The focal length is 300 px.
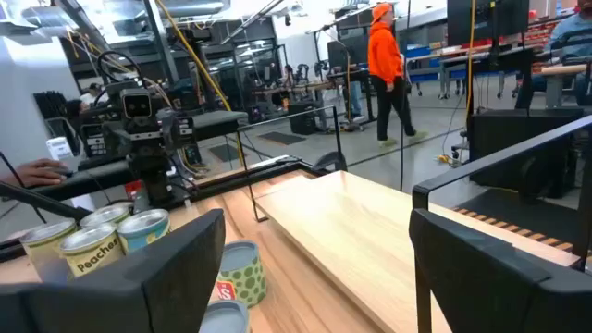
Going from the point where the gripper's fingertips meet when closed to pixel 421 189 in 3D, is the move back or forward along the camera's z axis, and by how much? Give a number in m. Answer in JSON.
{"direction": "forward", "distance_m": 0.059}

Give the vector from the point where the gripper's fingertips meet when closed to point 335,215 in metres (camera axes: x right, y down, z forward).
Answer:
(0.052, 0.053, 0.338)

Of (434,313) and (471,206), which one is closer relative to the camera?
(434,313)

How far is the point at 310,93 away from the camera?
4.59 metres

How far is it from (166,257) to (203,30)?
1.45m

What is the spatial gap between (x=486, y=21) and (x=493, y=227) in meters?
2.52

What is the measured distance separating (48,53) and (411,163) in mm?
5387

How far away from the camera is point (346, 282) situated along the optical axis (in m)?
0.31

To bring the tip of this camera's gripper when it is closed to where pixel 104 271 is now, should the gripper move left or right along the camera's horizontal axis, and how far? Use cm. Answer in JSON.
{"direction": "left", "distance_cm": 5.0}

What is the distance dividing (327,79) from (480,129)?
2.56 metres

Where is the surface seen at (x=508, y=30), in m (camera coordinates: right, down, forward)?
(1.588, -1.011, 2.192)

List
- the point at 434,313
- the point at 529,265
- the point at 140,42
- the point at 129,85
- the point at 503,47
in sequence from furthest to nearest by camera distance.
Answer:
the point at 140,42
the point at 503,47
the point at 129,85
the point at 434,313
the point at 529,265

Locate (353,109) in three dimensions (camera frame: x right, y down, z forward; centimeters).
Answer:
(94.1, -90.5, 466.6)

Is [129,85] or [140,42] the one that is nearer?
[129,85]

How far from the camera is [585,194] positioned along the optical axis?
0.888 feet

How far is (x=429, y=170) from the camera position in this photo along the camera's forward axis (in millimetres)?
2759

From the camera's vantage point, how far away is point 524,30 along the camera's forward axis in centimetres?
215.7

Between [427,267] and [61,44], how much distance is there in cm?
601.7

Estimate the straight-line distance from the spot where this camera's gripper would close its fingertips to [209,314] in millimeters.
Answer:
225

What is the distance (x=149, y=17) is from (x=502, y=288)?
1127 millimetres

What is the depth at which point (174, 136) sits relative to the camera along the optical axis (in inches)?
21.54

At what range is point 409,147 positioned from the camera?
11.554ft

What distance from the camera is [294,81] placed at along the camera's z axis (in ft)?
15.28

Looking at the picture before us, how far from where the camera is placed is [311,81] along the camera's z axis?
15.086 ft

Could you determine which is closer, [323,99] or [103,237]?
[103,237]

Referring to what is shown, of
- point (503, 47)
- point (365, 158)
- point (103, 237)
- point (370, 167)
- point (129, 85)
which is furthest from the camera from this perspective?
point (365, 158)

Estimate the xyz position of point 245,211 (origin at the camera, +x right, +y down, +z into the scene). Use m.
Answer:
(-0.100, 0.091, 0.630)
